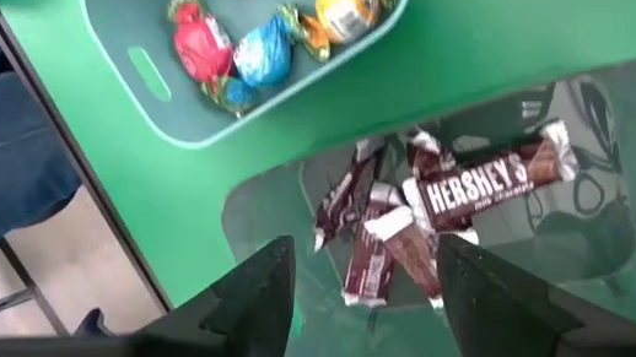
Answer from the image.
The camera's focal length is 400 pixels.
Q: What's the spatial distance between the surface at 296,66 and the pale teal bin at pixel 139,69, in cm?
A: about 9.0 cm
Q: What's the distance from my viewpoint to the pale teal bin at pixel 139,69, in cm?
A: about 23.3 cm
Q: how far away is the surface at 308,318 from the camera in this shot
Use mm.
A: about 236 mm
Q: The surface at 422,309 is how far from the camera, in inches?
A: about 10.3 in
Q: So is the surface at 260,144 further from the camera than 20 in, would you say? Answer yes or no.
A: no
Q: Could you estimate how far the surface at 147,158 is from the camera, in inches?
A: about 11.8 in
